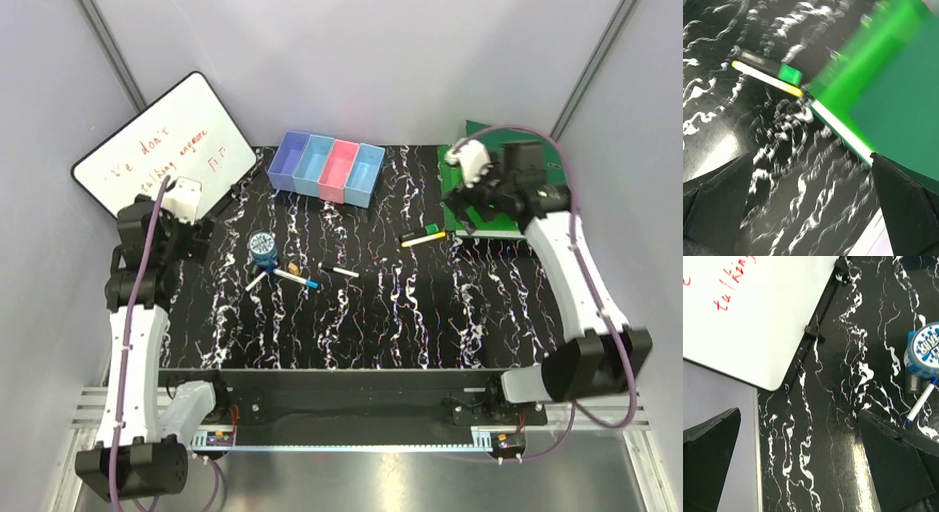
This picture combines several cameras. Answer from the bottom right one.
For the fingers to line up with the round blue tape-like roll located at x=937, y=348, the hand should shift 7.0 in to the right.
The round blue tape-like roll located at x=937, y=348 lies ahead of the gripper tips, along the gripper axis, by 5.1 in.
